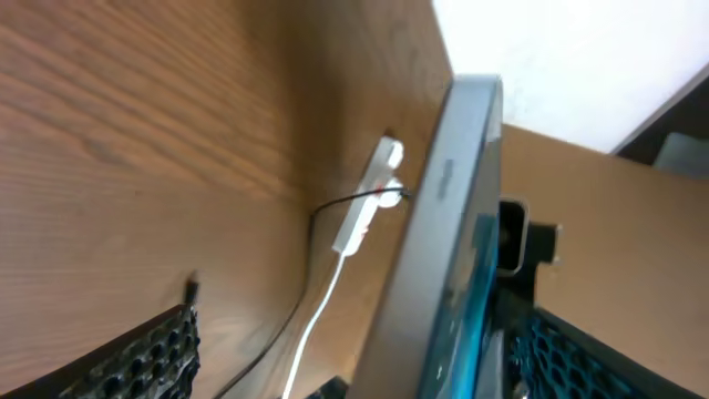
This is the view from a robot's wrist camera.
Question: Taking point (96, 177) as the closer one, how much farther is point (113, 278)?
Answer: Roughly 4.1 cm.

Question: depth check: point (38, 360) vs point (615, 272), which is farther
Answer: Point (615, 272), by depth.

Question: Point (564, 368) vs point (568, 266), which is nearer the lens?
Answer: It's point (564, 368).

Question: need distance point (625, 131) to point (113, 278)
Answer: It comes to 86.5 cm.

Question: What is the true 3D distance from point (38, 360) to point (96, 177)?
Answer: Somewhere around 14.0 cm.

Question: How far away does point (625, 131) sit from the point where this was shot?
Answer: I'd say 70.9 cm.

